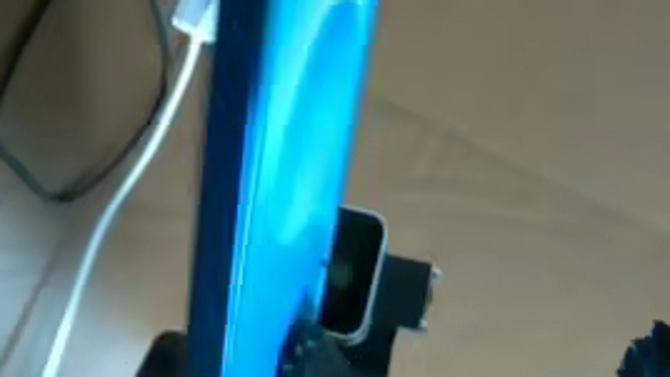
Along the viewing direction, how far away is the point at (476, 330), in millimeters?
949
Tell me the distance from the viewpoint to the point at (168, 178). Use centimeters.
70
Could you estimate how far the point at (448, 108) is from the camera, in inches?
37
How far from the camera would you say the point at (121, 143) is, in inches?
23
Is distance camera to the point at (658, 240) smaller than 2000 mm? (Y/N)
Y
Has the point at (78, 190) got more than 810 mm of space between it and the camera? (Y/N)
N
